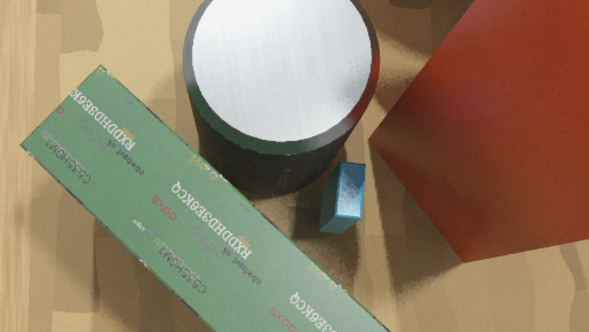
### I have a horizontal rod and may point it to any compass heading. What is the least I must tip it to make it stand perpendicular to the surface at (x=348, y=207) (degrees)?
roughly 90°

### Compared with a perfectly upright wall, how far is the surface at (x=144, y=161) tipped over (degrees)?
roughly 90°

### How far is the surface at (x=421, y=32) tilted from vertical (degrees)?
roughly 90°

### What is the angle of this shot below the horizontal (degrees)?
roughly 78°

